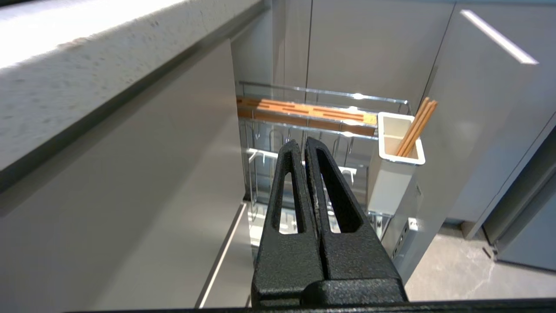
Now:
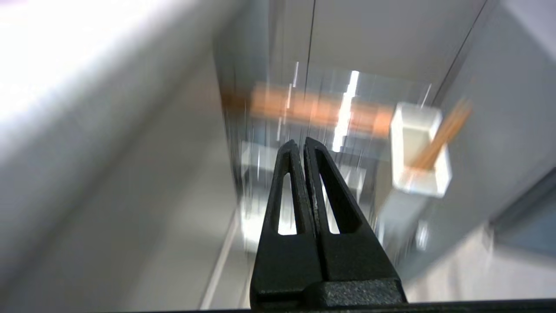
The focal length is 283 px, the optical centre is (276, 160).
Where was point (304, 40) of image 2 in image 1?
[301, 68]
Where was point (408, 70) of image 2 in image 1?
[390, 90]
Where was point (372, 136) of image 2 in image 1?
[361, 139]
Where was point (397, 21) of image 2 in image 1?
[376, 49]
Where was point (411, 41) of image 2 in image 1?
[389, 65]
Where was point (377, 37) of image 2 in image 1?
[361, 63]
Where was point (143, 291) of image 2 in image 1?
[173, 217]
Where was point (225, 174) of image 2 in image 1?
[235, 162]
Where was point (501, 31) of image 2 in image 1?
[456, 49]
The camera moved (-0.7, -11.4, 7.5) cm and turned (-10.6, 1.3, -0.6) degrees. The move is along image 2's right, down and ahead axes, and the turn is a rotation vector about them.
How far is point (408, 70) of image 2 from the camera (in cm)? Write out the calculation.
Match in image 1: (390, 90)
Lens distortion: small
Without the rotation = (390, 90) rotated by (10.6, -1.3, 0.6) degrees = (391, 33)
Shift in y = 33 - 70 = -37 px
Pixels from centre = 33 - 160 = -127 px
Depth = (focal length × move down - pixels from centre × move ahead) / shift = (283 × (-11.4) - (-127) × 7.5) / (-37) = (-3226.2 - (-952.5)) / (-37) = -2273.7 / (-37) = 61.5 cm
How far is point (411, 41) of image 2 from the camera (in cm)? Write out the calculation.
Match in image 1: (389, 65)
Lens distortion: small
Without the rotation = (389, 65) rotated by (10.6, -1.3, 0.6) degrees = (392, 5)
Shift in y = 5 - 41 = -36 px
Pixels from centre = 5 - 160 = -155 px
Depth = (focal length × move down - pixels from centre × move ahead) / shift = (283 × (-11.4) - (-155) × 7.5) / (-36) = (-3226.2 - (-1162.5)) / (-36) = -2063.7 / (-36) = 57.3 cm
